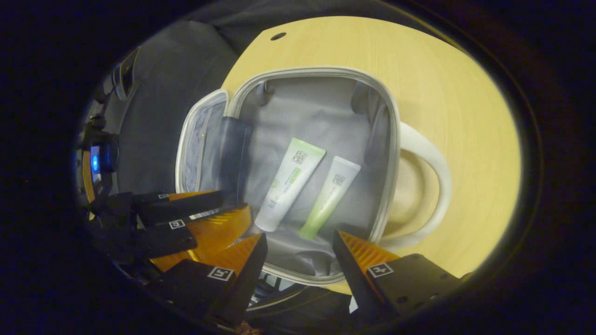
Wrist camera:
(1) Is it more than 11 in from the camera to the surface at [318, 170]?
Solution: no
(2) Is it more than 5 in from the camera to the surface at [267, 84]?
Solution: yes
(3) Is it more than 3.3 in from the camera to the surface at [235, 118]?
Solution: yes
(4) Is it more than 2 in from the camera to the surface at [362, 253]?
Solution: yes
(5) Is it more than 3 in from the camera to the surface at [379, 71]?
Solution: yes
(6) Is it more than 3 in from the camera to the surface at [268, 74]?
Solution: yes
